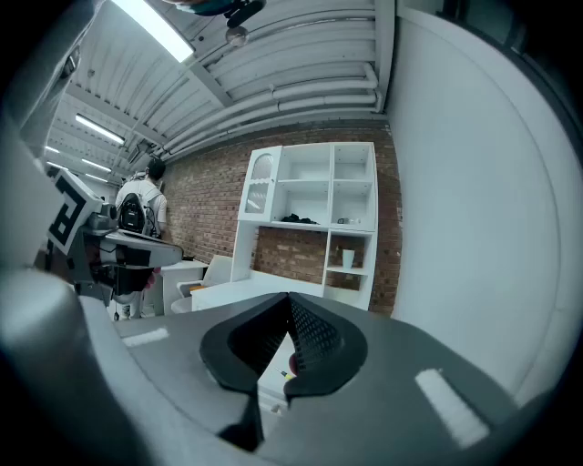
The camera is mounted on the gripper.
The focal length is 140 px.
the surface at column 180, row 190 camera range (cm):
207.2
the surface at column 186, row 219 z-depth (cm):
186.9
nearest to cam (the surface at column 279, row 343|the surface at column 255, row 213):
surface at column 279, row 343
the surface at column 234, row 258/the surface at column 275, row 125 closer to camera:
surface at column 234, row 258
